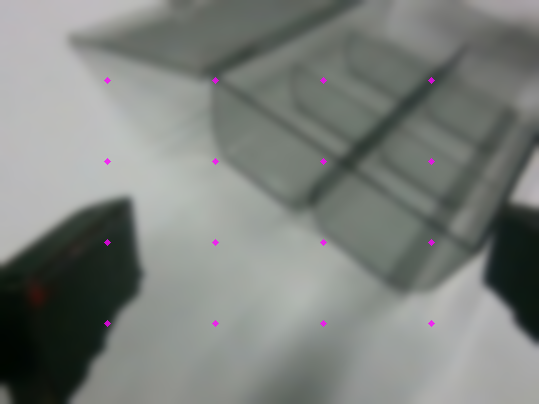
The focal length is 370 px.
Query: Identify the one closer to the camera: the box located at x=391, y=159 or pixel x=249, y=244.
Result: Pixel x=249, y=244
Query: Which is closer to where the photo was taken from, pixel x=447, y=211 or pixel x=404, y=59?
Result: Pixel x=447, y=211
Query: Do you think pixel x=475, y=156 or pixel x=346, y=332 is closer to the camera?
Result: Pixel x=346, y=332
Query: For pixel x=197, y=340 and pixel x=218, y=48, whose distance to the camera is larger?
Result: Pixel x=218, y=48
